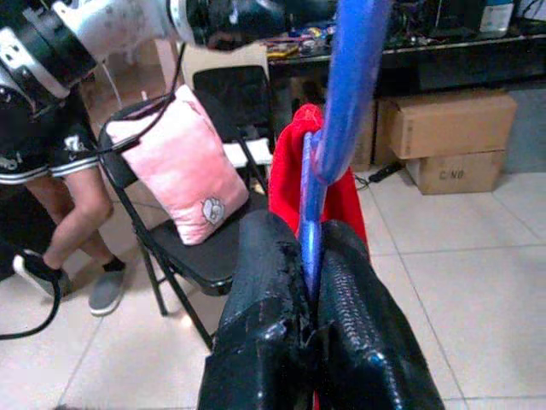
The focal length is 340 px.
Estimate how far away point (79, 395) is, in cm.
100.7
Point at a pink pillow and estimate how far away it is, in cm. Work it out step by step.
Pixel: (179, 160)
Opposite edges: (152, 192), (221, 143)
Apparent size = sqrt((221 - 152)^2 + (192 - 143)^2) = 85 px
Physical size: about 22.7 cm
Distance = focal length * physical size / apparent size = 340 * 22.7 / 85 = 90.8 cm
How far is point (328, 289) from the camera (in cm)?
6.7
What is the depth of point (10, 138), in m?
0.288
